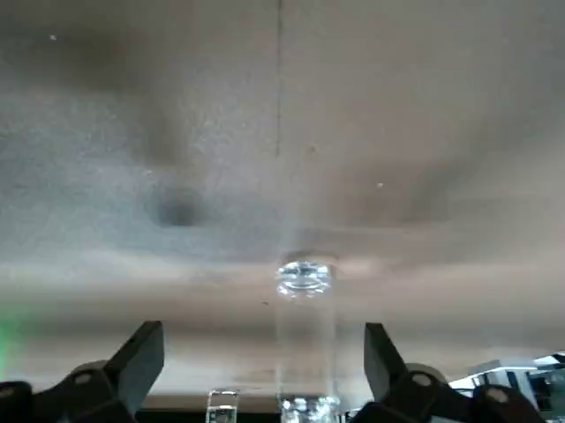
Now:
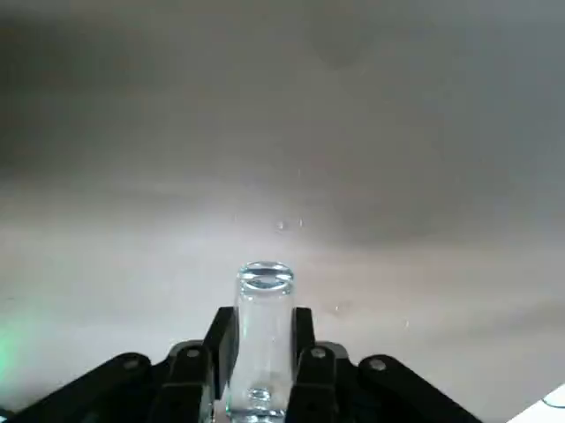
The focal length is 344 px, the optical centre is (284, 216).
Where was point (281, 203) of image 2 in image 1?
[223, 354]
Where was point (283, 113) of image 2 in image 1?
[217, 337]
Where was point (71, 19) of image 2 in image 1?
[62, 320]
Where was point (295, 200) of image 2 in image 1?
[233, 353]
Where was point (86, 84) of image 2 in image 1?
[75, 332]
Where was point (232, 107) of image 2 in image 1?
[181, 337]
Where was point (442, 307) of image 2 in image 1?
[348, 373]
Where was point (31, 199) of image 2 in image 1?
[35, 354]
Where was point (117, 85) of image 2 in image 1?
[98, 332]
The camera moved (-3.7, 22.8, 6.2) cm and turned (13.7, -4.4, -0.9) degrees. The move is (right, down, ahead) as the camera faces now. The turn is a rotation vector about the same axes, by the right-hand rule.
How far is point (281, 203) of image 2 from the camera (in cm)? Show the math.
Same point in image 1: (223, 354)
Lens distortion: small
Corrected for the turn = (223, 354) rotated by (-13.7, 4.4, 0.9) degrees = (240, 458)
Disparity in y = 458 - 203 = 255 px
Pixels from centre = 458 - 216 = 242 px
Depth = (focal length × move down - pixels from centre × move ahead) / disparity = (344 × 22.8 - 242 × 6.2) / 255 = (7843.2 - 1500.4) / 255 = 6342.8 / 255 = 24.9 cm
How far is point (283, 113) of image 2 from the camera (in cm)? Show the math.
Same point in image 1: (217, 337)
Lens distortion: small
Corrected for the turn = (217, 337) rotated by (-13.7, 4.4, 0.9) degrees = (235, 437)
Disparity in y = 437 - 113 = 324 px
Pixels from centre = 437 - 216 = 221 px
Depth = (focal length × move down - pixels from centre × move ahead) / disparity = (344 × 22.8 - 221 × 6.2) / 324 = (7843.2 - 1370.2) / 324 = 6473 / 324 = 20.0 cm
